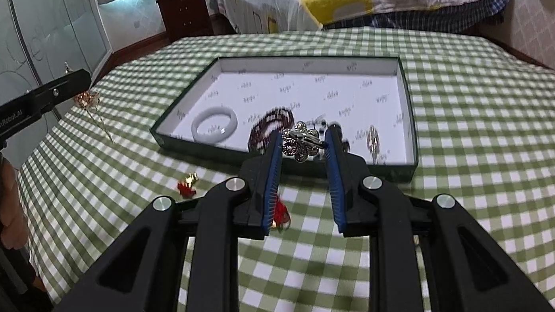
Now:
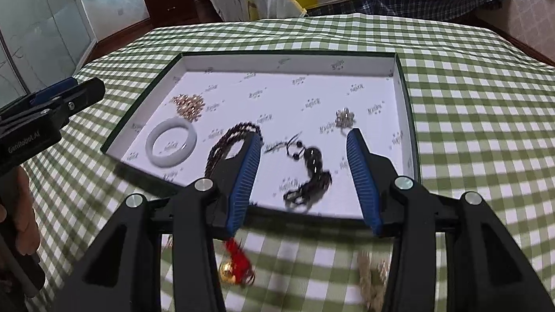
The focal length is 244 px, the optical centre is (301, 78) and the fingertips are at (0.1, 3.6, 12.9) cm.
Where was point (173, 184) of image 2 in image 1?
[222, 150]
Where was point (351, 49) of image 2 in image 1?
[362, 54]
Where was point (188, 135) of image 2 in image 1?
[230, 119]
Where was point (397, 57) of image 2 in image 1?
[399, 60]
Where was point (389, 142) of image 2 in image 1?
[393, 122]
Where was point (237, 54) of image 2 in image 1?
[267, 59]
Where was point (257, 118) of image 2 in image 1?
[289, 105]
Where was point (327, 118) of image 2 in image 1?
[344, 105]
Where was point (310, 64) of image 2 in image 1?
[329, 66]
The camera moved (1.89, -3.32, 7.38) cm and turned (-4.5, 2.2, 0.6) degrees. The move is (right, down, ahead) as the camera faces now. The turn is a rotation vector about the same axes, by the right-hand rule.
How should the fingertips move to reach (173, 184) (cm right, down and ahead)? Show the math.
Match in image 1: (222, 150)
Lens distortion: too large to triangulate
Depth by eye ≈ 17.5 cm
Right of the camera ≈ -11.1 cm
Down from the camera ≈ 9.2 cm
Offset = (right, down, depth) - fingertips = (-11.1, 9.2, 17.5) - (0.1, 3.6, 12.9) = (-11.2, 5.6, 4.6) cm
Would closing now pinch that exact spot? no
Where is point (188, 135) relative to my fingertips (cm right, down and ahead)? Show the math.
Match in image 1: (230, 119)
Lens distortion: too large to triangulate
Depth by eye ≈ 25.4 cm
Right of the camera ≈ -13.0 cm
Down from the camera ≈ 6.6 cm
Offset = (right, down, depth) - fingertips = (-13.0, 6.6, 25.4) - (0.1, 3.6, 12.9) = (-13.1, 3.0, 12.5) cm
Would closing now pinch that exact spot? no
